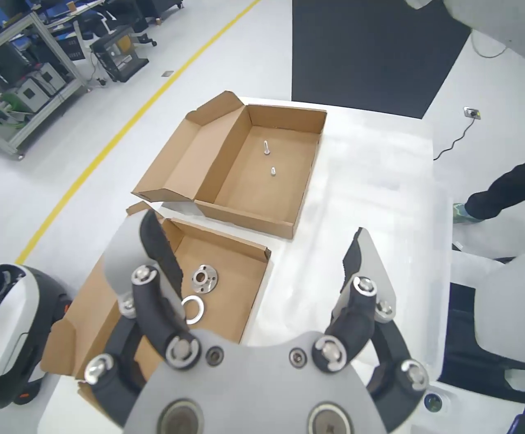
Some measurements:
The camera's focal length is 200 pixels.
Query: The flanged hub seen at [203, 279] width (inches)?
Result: 2.2in
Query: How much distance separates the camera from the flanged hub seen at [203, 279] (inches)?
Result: 15.2in
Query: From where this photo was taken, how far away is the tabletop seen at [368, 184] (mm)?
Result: 436mm
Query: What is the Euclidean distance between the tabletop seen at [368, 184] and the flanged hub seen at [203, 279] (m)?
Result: 0.412m
